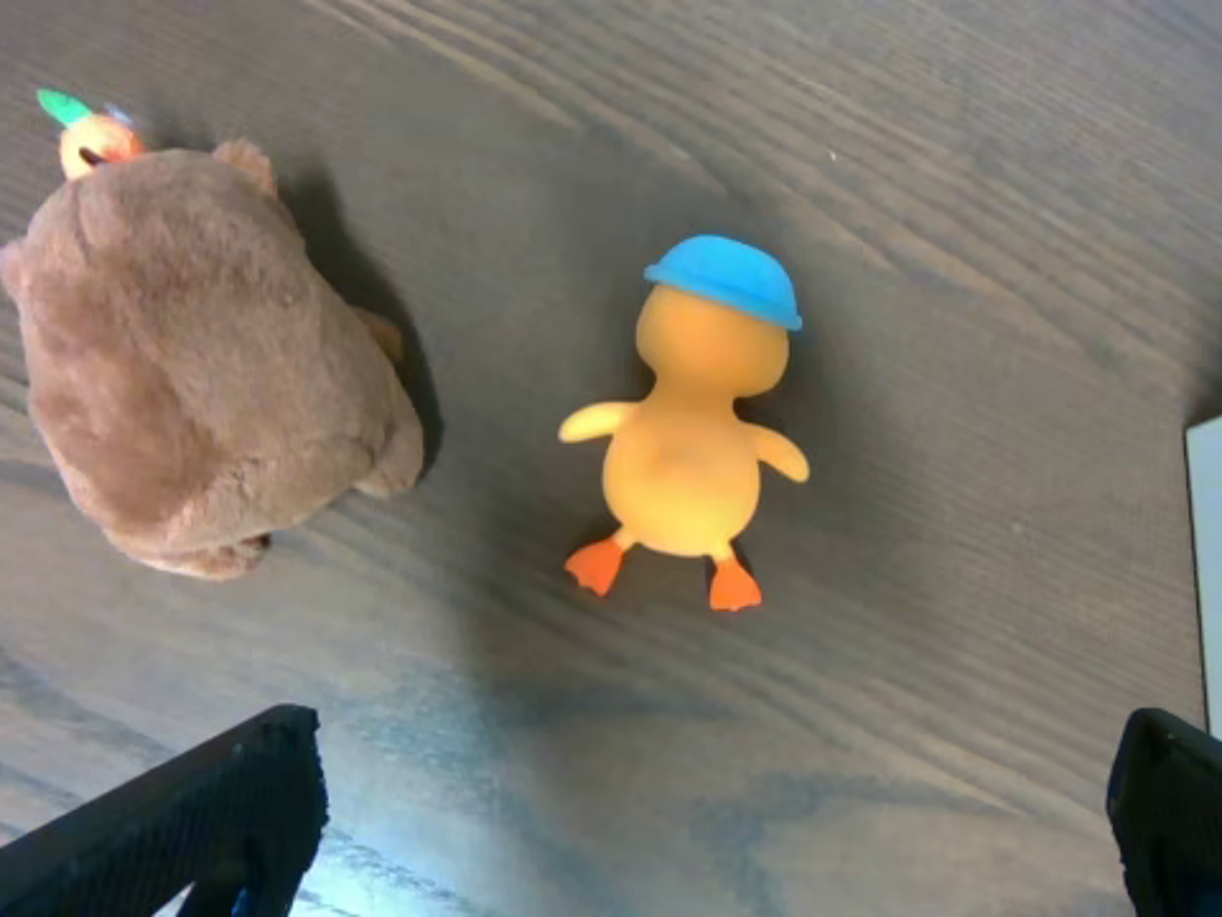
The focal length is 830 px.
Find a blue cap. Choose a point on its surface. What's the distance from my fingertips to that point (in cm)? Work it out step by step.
Where the fingertips would meet: pixel (697, 753), depth ≈ 9.5 cm
Blue cap: pixel (714, 266), depth ≈ 25.7 cm
Ahead = object depth - fingertip depth = 25.7 - 9.5 = 16.2 cm
Right of the fingertips ≈ 0.4 cm
Down from the fingertips ≈ -9.4 cm
Distance = sqrt(ahead^2 + right^2 + down^2) = sqrt(16.2^2 + 0.4^2 + (-9.4)^2) = 18.7 cm
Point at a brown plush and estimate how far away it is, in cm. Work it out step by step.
Pixel: (217, 398)
Edge pixels: (105, 166), (291, 523)
Span in the image = sqrt((291 - 105)^2 + (523 - 166)^2) = 403 px
True span ≈ 9.5 cm
Distance = focal length * true span / span in the image = 830 * 9.5 / 403 = 19.6 cm
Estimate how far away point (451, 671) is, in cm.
25.5
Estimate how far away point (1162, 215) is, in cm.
37.0
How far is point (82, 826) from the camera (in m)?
0.066
